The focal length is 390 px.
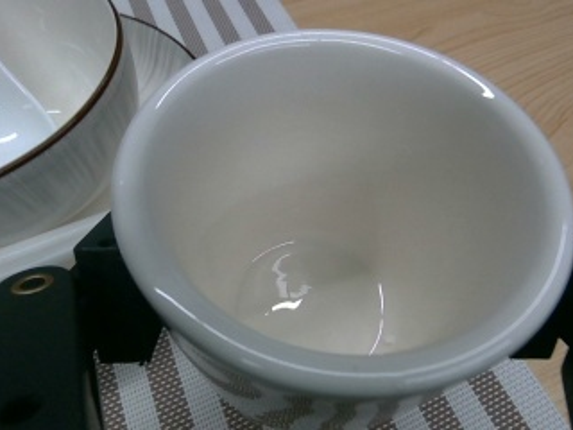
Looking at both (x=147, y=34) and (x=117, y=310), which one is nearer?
(x=117, y=310)

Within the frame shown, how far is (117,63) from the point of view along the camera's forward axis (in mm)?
125

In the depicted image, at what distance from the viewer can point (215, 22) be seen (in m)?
0.25

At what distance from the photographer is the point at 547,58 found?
24.3 cm

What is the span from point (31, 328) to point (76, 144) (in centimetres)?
7.1

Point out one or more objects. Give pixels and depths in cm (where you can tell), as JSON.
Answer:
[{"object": "grey-and-white striped woven placemat", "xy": [484, 404], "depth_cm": 14.7}, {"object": "small white glazed ceramic cup", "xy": [341, 223]}]

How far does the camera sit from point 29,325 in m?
0.06

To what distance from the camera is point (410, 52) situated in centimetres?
9.4

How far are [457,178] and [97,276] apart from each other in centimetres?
8.4

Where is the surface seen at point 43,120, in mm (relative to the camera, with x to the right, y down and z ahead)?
(-99, -38, 159)

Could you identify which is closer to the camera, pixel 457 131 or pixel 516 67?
pixel 457 131

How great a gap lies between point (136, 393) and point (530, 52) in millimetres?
290

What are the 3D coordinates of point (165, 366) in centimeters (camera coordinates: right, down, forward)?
(-4.7, 5.9, 15.1)

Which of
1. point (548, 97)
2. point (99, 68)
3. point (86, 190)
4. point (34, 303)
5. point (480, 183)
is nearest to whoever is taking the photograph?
point (34, 303)

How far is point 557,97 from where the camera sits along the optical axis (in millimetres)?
226

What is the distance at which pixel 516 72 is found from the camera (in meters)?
0.24

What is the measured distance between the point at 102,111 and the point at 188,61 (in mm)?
78

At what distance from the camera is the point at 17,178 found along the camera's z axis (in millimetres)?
107
